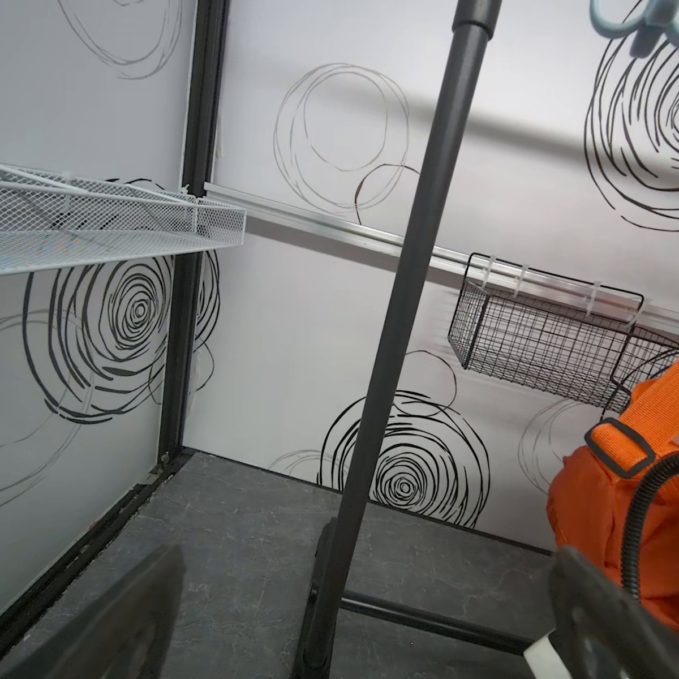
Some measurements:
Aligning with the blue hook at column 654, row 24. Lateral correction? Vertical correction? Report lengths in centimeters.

17.0 to the right, 14.5 up

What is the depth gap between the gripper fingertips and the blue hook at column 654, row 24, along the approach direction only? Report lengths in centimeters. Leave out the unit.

21.7

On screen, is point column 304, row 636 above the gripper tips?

no

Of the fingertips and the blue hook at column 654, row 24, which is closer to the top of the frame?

the blue hook at column 654, row 24

